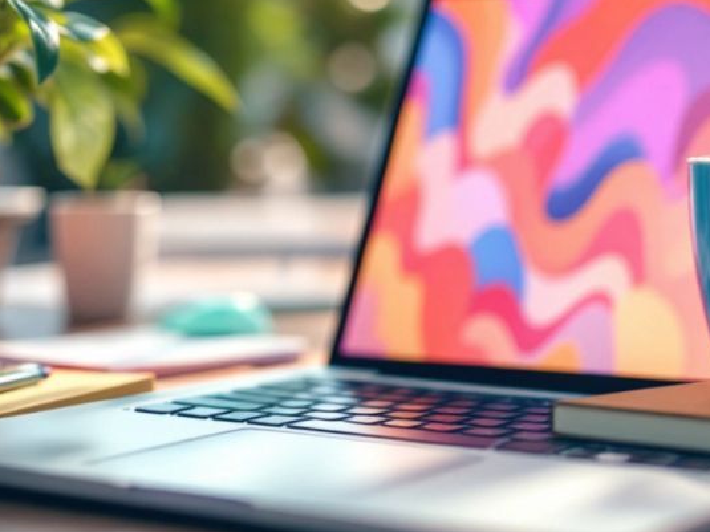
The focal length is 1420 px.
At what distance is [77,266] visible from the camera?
132cm

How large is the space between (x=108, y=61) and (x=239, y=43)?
9.93 ft

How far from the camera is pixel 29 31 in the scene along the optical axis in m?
0.75

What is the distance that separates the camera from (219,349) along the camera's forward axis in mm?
1023

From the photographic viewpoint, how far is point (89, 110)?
98cm

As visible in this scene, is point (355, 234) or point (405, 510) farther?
point (355, 234)

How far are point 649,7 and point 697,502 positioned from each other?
1.58 feet

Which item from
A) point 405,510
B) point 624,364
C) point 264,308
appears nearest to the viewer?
point 405,510

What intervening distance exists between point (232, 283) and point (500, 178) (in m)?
0.74

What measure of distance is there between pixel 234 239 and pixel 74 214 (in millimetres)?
748

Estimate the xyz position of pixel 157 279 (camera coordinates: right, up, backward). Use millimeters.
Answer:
(-239, -16, -1725)

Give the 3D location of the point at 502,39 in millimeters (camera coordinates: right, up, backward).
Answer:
(100, 155, -962)

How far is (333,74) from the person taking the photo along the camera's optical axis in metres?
4.32

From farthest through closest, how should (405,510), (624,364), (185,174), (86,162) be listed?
(185,174), (86,162), (624,364), (405,510)

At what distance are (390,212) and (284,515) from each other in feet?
1.57

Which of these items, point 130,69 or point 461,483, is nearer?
point 461,483

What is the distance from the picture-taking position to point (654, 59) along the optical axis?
0.88m

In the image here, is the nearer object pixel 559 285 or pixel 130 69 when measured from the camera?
pixel 559 285

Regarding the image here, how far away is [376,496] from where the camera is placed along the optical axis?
51 cm

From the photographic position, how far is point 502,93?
37.5 inches

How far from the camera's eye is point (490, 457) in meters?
0.57

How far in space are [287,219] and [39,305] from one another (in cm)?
90

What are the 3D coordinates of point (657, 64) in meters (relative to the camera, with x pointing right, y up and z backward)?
(0.19, 0.13, -0.88)
